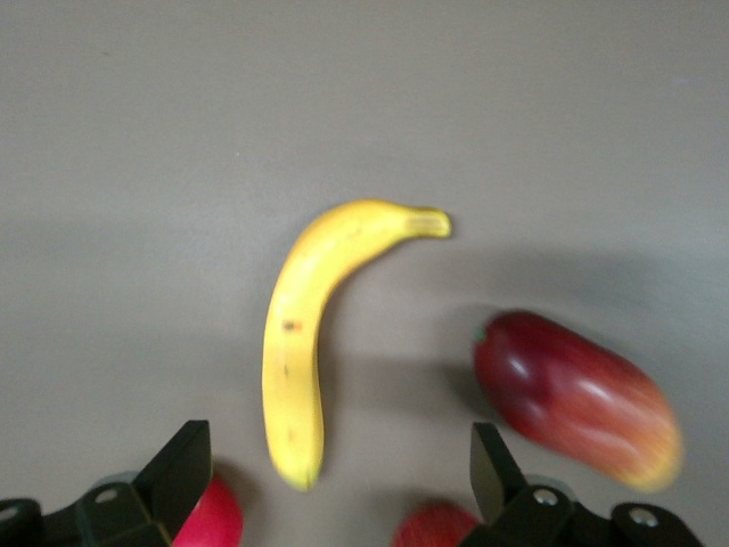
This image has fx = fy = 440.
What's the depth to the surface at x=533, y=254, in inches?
10.7

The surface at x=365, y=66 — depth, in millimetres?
282

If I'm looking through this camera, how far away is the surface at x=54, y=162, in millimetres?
314

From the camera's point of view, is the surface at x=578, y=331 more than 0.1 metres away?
Yes.

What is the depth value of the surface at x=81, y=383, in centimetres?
31.7

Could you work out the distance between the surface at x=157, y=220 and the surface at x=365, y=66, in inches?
6.9

